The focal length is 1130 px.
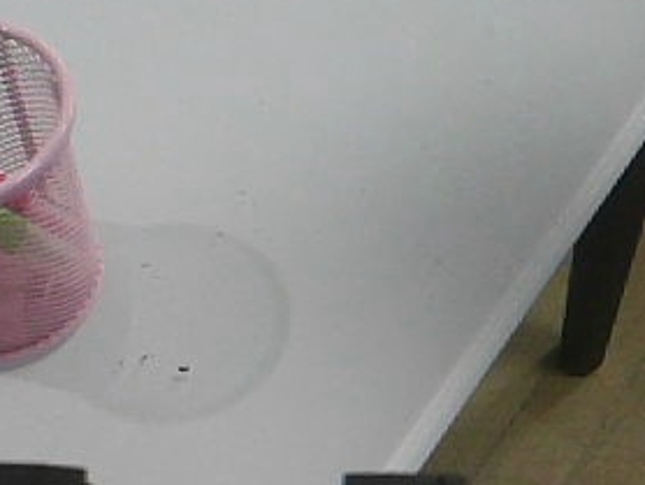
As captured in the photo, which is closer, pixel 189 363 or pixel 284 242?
pixel 189 363

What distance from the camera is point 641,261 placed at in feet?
4.72

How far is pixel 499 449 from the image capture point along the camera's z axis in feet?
4.22

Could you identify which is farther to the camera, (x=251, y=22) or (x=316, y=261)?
(x=251, y=22)

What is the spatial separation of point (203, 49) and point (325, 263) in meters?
0.13

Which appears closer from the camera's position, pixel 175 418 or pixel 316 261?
pixel 175 418

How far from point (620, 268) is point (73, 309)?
818 millimetres

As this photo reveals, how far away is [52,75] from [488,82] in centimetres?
21.1

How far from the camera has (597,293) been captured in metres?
1.19

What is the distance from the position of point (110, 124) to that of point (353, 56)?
115mm

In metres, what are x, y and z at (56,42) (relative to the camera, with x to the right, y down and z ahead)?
(-0.125, -0.094, 0.531)

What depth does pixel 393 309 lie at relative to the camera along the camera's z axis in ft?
1.46

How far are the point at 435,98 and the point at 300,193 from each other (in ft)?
0.26

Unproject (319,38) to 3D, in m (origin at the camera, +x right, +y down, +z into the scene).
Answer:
(-0.002, -0.094, 0.532)

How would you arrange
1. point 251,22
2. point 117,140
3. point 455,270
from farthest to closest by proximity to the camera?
point 251,22
point 117,140
point 455,270

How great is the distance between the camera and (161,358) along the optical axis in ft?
1.41

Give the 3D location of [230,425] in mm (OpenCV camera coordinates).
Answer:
(-33, 67, 413)

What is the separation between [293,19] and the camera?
0.54 metres

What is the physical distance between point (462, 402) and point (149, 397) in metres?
0.12

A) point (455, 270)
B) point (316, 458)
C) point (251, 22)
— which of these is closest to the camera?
point (316, 458)

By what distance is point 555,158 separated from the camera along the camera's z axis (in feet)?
1.61

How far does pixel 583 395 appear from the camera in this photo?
1329 millimetres

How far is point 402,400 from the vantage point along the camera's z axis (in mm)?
421
